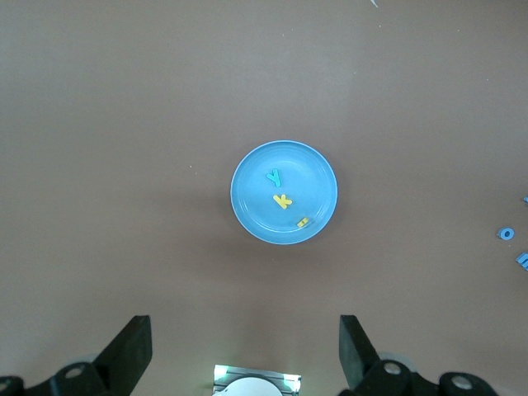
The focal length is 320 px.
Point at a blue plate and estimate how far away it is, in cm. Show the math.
Pixel: (247, 206)
Endpoints: (230, 192), (337, 192)
Apparent size = 337 - 230 = 107 px
Actual size ≈ 19.9 cm
Distance = focal length · actual size / apparent size = 320 · 19.9 / 107 = 59.5 cm
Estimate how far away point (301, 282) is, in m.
0.659
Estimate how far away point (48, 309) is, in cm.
68.7
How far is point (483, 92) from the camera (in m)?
0.568
